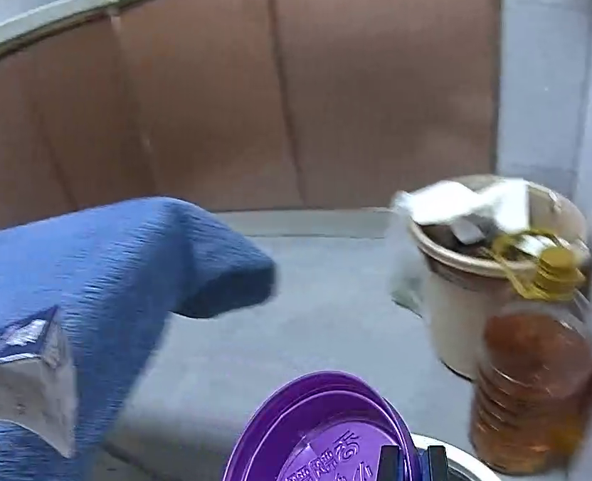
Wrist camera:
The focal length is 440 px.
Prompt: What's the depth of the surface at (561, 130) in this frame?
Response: 623 mm

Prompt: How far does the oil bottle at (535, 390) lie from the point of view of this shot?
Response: 421 mm

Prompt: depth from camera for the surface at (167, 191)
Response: 1241 mm

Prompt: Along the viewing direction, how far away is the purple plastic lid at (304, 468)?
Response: 132 mm

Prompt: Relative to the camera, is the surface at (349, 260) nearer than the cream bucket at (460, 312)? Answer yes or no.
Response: no

